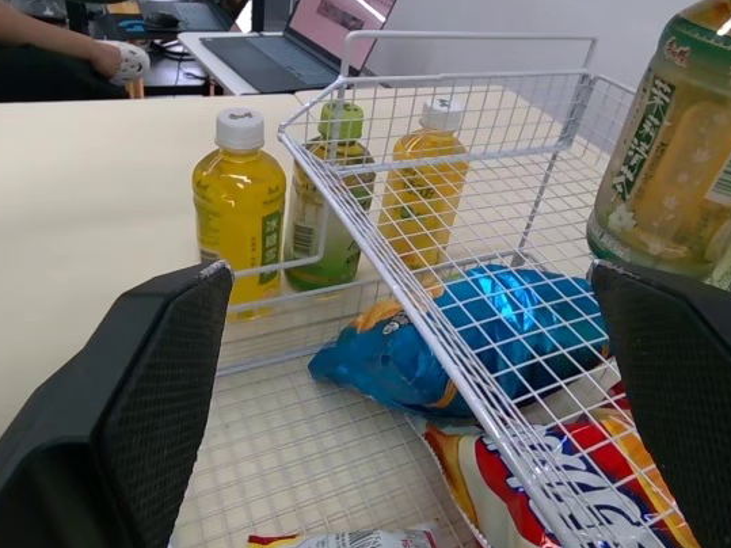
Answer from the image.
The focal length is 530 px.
Q1. Provide the 3D position vector of the yellow bottle in the camera's frame, axes x right, y down, z forward, in cm.
A1. 4.0, -2.7, 42.2

Q2. Output the position of the laptop relative to the camera: x, y, z in cm, axes x right, y down, z forward.
A2. -7.7, -52.1, 121.7

